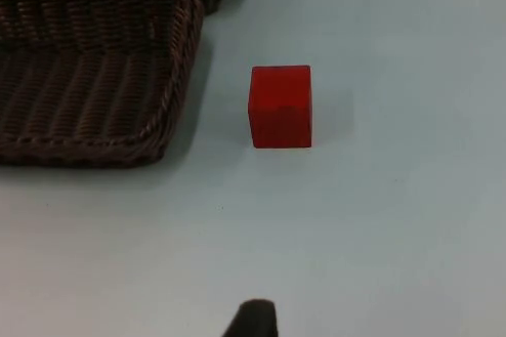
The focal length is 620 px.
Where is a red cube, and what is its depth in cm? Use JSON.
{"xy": [281, 88], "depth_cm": 49.4}
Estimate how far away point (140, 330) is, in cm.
41.9
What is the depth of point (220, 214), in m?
0.478
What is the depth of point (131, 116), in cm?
53.1
